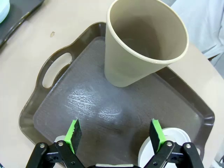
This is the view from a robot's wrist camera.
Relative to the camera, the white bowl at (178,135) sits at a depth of 20.2cm.
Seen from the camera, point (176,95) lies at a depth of 24.5cm.
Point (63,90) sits 24.7cm from the camera.
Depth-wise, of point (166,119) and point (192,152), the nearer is point (192,152).
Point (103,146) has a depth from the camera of 22.9cm.
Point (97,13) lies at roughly 28.3cm from the camera.
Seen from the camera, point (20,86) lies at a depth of 25.6cm.
